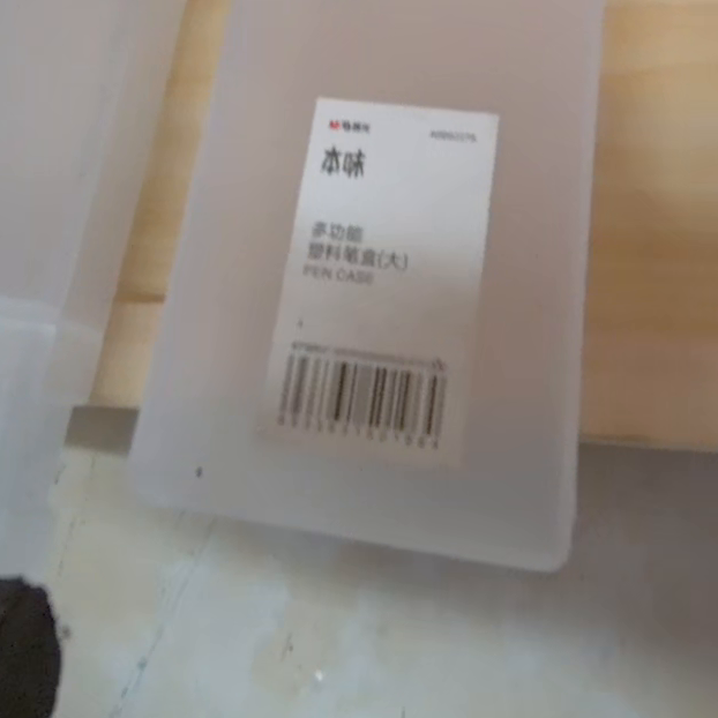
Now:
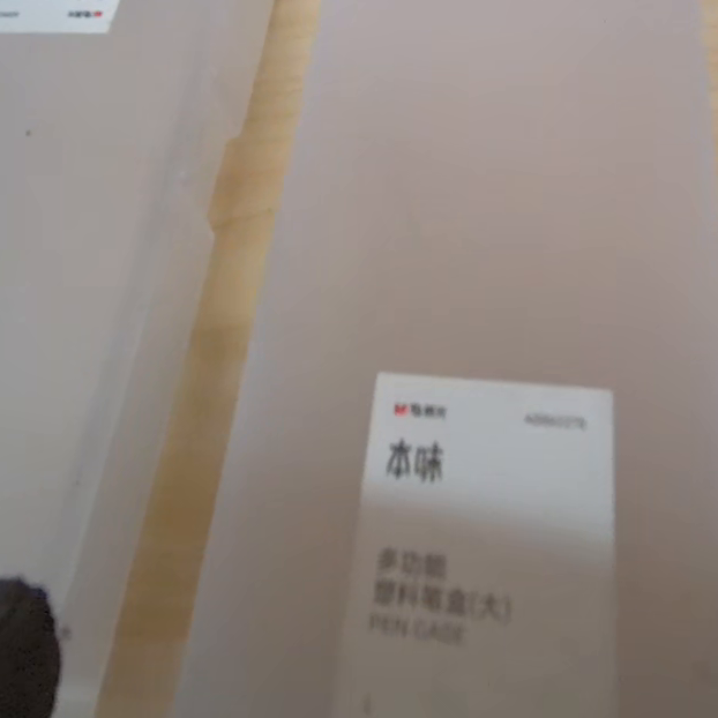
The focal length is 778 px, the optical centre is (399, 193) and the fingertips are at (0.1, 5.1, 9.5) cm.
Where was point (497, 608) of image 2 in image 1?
[398, 262]
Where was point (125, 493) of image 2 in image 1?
[118, 190]
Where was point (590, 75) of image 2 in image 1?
out of view
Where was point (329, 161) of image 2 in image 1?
out of view
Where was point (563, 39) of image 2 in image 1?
out of view
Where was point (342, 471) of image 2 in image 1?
[287, 167]
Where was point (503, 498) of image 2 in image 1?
[409, 190]
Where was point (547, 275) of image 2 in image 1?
[459, 28]
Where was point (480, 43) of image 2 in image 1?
out of view
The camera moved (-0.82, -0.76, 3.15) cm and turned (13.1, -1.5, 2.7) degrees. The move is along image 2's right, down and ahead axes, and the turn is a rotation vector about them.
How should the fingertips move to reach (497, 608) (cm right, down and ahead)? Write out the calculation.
In image 1: (398, 262)
Lens distortion: small, but non-square pixels can throw off triangulation
Depth by eye ≈ 9.8 cm
Right of the camera ≈ 1.2 cm
Down from the camera ≈ 4.9 cm
Offset = (right, down, depth) − fingertips = (1.2, 4.9, 9.8) − (0.1, 5.1, 9.5) = (1.1, -0.2, 0.3) cm
Between the fingers? yes
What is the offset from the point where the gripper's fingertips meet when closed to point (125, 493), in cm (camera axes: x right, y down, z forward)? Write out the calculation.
In image 1: (118, 190)
Lens distortion: small, but non-square pixels can throw off triangulation
Depth by eye ≈ 11.9 cm
Right of the camera ≈ -4.2 cm
Down from the camera ≈ 4.3 cm
Offset = (right, down, depth) − fingertips = (-4.2, 4.3, 11.9) − (0.1, 5.1, 9.5) = (-4.3, -0.8, 2.4) cm
Between the fingers? no
